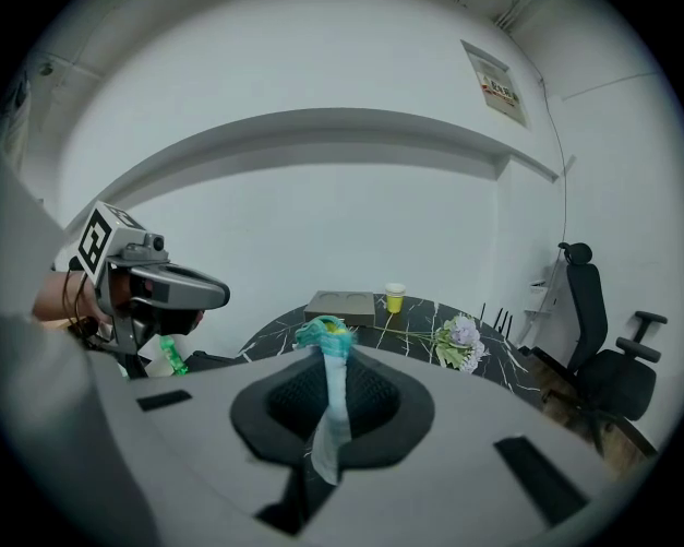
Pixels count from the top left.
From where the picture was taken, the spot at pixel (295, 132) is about 0.567 m away.
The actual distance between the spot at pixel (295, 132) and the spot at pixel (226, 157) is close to 0.339 m.
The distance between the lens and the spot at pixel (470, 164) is 0.648 m.
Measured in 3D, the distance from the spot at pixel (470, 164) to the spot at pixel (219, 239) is 1.340 m.
